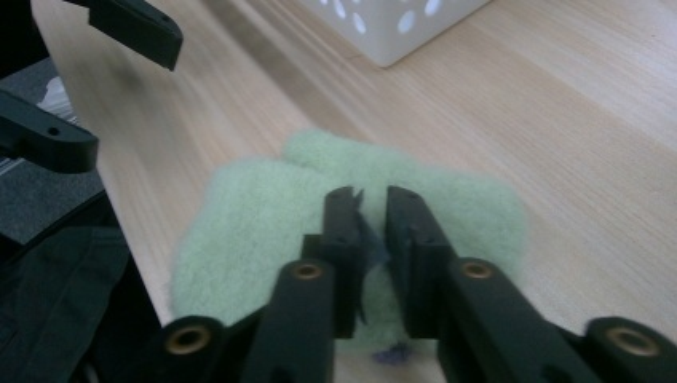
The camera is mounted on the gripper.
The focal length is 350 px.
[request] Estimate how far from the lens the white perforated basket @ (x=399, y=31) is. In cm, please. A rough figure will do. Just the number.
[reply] 15
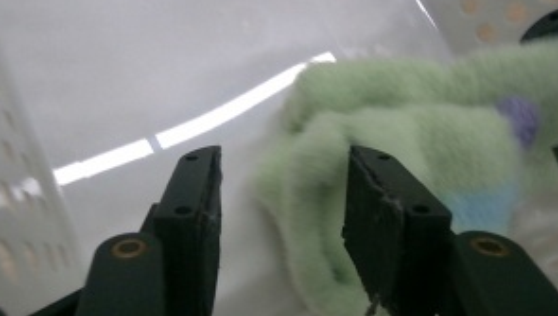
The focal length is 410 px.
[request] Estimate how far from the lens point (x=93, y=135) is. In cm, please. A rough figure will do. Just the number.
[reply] 15
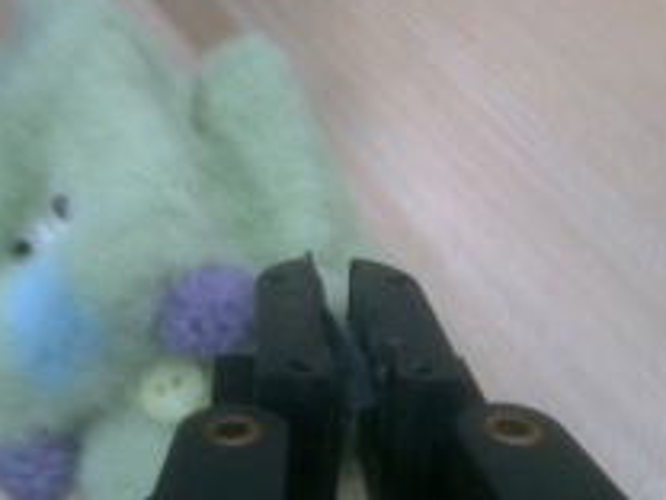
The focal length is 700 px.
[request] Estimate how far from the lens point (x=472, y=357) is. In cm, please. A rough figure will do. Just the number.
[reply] 14
